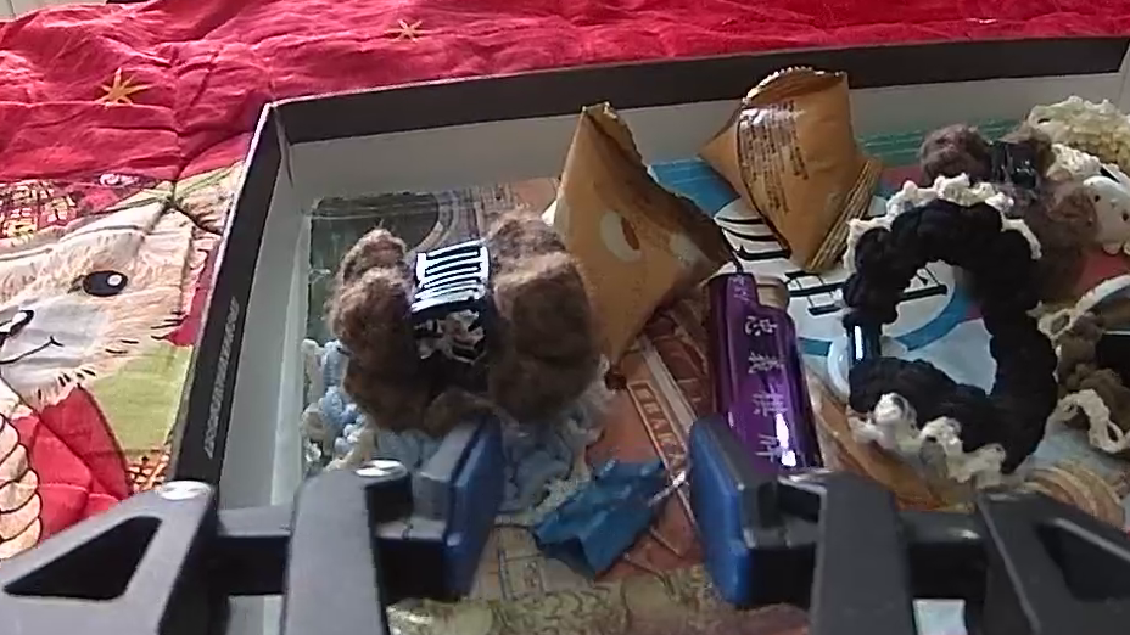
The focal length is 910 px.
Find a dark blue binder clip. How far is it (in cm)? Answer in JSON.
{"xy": [604, 511], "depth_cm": 16.9}
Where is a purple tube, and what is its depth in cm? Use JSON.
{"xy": [768, 377], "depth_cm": 19.1}
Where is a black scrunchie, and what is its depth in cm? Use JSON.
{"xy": [957, 341], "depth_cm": 21.9}
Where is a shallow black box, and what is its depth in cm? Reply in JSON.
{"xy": [227, 292], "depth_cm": 19.0}
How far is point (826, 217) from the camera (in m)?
0.244
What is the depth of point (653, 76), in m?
0.282
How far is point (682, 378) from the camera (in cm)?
20.9
